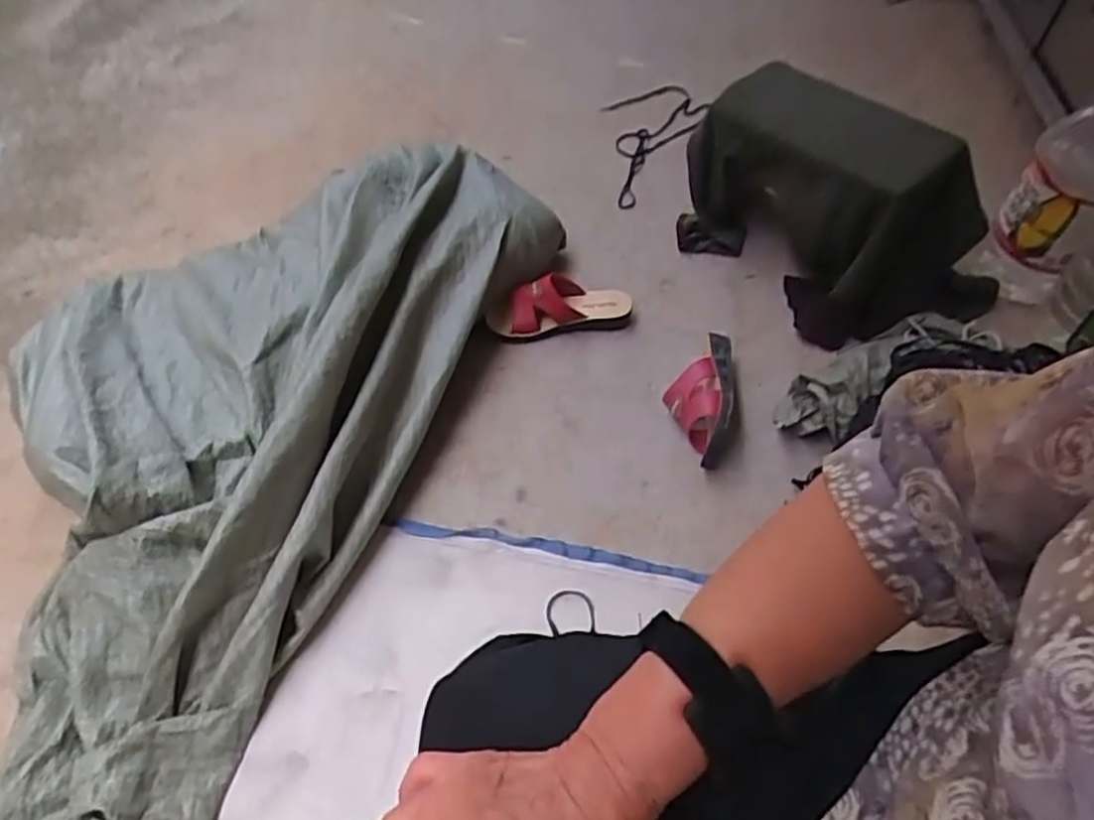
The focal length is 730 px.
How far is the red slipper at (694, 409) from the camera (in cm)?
105.0
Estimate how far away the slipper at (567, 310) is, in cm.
119.3
